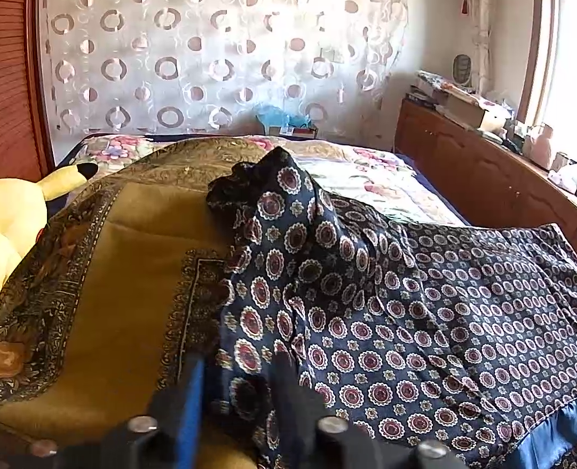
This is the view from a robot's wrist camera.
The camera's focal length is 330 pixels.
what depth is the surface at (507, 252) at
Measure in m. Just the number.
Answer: 0.359
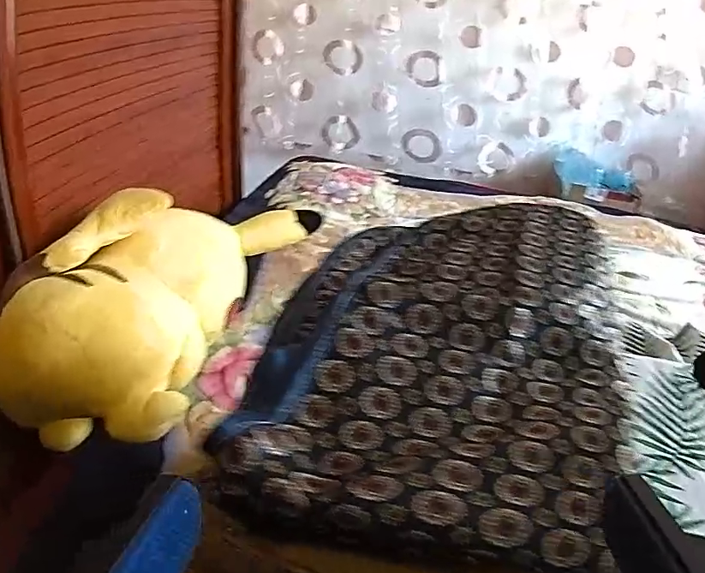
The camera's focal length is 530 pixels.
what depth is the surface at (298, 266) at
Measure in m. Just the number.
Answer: 0.934
